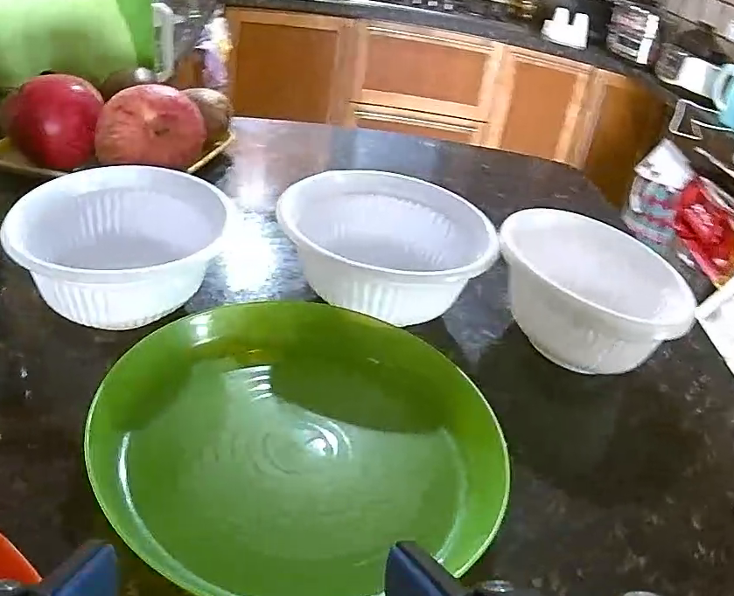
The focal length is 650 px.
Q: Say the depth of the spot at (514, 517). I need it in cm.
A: 29
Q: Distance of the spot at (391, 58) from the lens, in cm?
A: 248
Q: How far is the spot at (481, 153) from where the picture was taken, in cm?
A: 67
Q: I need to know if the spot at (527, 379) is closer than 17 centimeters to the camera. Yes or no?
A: No.
